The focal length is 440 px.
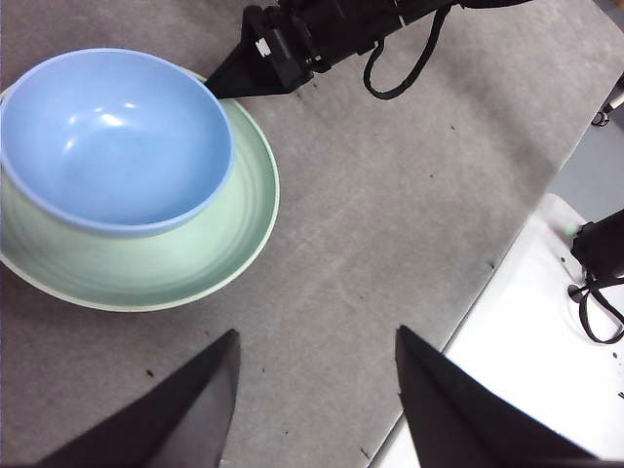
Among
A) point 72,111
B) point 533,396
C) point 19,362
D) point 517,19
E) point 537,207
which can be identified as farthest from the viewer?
point 517,19

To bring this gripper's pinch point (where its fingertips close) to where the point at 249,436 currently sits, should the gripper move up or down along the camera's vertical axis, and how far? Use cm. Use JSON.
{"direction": "down", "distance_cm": 10.3}

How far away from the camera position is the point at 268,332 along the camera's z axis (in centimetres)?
32.5

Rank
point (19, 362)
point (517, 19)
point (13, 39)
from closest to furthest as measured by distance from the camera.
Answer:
1. point (19, 362)
2. point (13, 39)
3. point (517, 19)

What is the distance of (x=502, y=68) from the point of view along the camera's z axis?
1.902ft

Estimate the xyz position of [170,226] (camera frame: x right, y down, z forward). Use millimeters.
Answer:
(-95, -5, 282)

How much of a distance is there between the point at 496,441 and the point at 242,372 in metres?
0.258

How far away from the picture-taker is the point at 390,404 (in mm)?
340

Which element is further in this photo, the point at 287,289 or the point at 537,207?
the point at 537,207

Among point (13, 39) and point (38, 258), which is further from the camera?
point (13, 39)

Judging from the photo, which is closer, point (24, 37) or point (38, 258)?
point (38, 258)

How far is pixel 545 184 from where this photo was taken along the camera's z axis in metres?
0.519

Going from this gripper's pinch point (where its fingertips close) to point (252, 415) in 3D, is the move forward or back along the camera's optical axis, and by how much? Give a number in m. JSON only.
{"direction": "forward", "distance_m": 0.175}

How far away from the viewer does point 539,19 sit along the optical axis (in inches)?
26.40

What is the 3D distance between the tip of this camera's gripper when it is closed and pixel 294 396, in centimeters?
21.0

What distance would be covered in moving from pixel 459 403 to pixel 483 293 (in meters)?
0.359

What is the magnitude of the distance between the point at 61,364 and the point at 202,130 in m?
0.175

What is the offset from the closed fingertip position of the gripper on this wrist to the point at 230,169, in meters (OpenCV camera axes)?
(-0.061, -0.074, 0.177)

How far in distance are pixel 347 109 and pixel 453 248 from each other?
172mm

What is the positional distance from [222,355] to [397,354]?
0.150 feet

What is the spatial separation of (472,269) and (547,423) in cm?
14.5

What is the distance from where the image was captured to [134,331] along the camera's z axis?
0.955 feet

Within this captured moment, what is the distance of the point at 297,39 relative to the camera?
31.4 cm

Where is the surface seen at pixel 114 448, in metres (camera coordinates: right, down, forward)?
(-0.032, 0.034, 0.071)

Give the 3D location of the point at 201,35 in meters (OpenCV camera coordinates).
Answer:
(-0.108, -0.182, 0.408)

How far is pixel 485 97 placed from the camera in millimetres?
541

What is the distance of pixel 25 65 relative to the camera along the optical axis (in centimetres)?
33.3
